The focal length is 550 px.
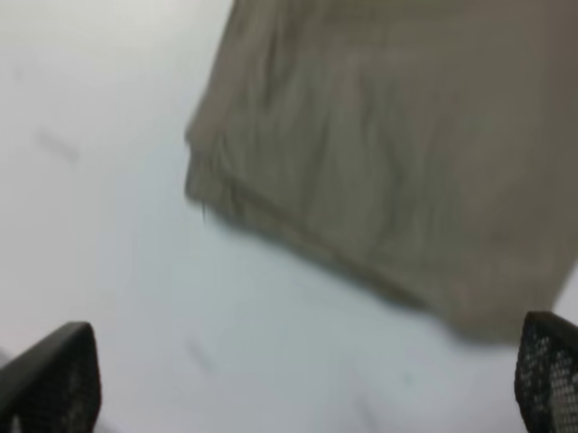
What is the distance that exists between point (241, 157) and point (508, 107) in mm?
175

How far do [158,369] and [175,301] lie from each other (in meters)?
0.048

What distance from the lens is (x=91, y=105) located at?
14.11 inches

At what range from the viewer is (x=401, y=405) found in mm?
381

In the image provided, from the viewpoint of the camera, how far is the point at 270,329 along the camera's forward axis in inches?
14.75

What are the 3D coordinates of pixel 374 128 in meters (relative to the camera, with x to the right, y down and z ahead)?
(0.054, -0.058, 0.358)

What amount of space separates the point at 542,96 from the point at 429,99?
7.4cm

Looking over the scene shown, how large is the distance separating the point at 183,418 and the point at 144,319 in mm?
73

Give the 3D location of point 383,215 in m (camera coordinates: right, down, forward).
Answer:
(0.060, -0.001, 0.358)

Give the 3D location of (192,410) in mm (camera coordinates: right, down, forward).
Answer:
(-67, 133, 379)

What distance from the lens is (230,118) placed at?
35.5 cm

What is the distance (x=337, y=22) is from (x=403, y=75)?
0.055 meters

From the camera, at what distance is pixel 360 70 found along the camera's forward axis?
1.164 feet

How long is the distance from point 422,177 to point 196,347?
189 mm

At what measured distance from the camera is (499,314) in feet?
1.194

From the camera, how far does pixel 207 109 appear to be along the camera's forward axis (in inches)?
14.03

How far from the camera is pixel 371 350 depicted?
37.7 centimetres

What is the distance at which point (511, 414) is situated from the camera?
1.255 feet
